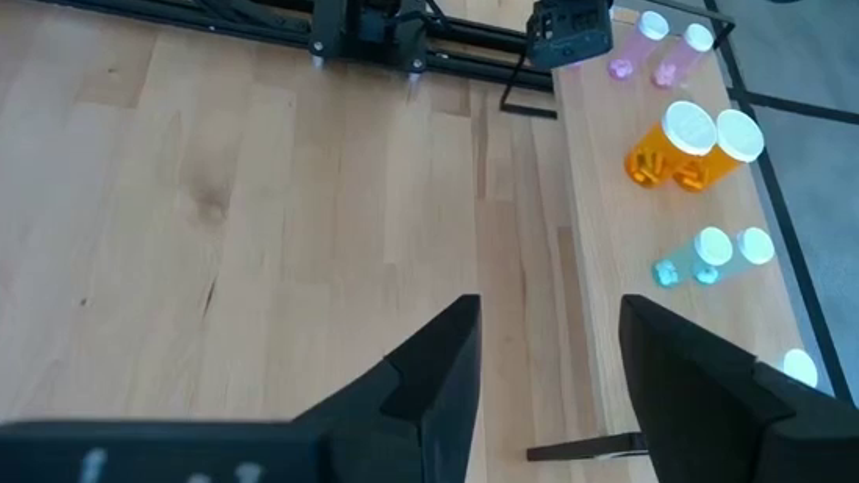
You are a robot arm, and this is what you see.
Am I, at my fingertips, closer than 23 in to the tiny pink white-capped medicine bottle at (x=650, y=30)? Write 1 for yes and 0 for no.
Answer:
1
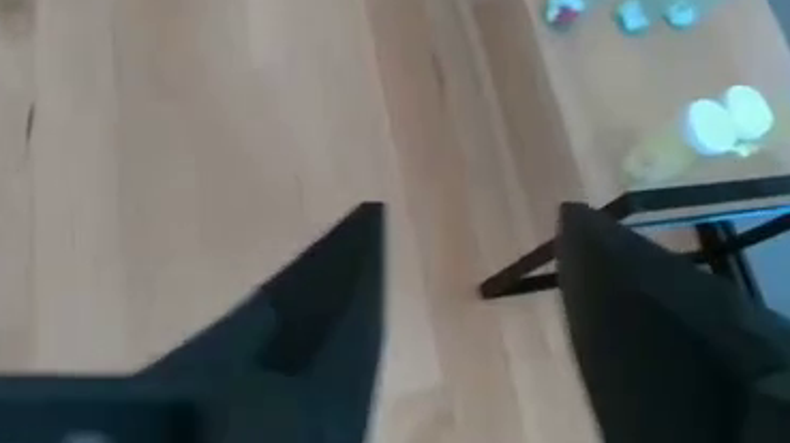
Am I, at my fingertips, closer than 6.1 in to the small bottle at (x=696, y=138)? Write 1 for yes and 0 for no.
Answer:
0
